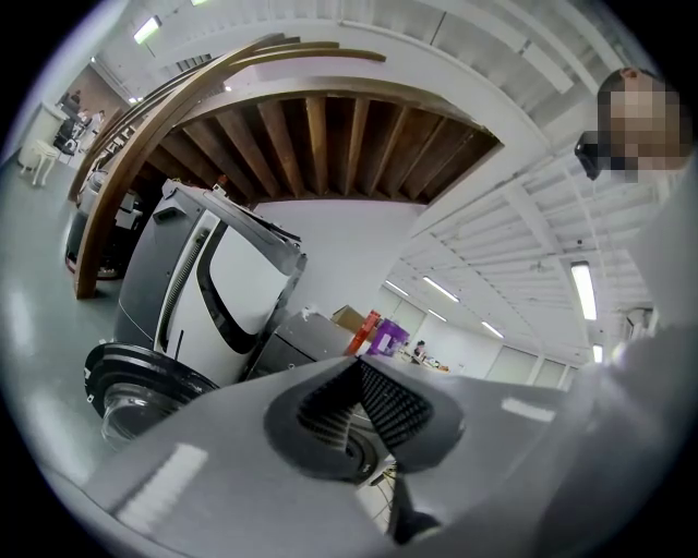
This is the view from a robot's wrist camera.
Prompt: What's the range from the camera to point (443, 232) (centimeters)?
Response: Depth: 233.1 centimeters.

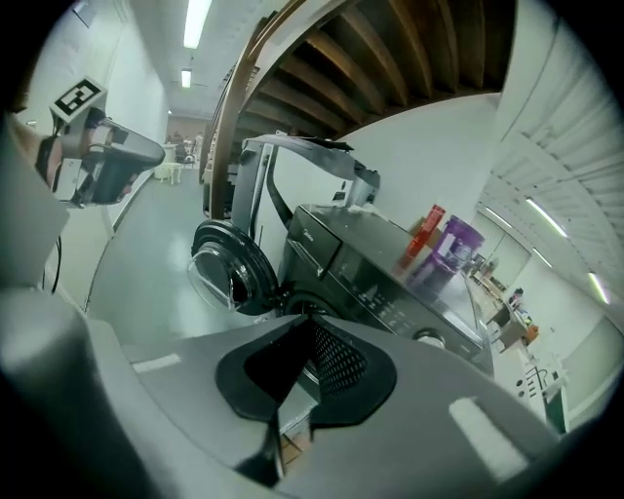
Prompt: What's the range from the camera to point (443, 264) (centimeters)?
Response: Depth: 43.9 centimeters.

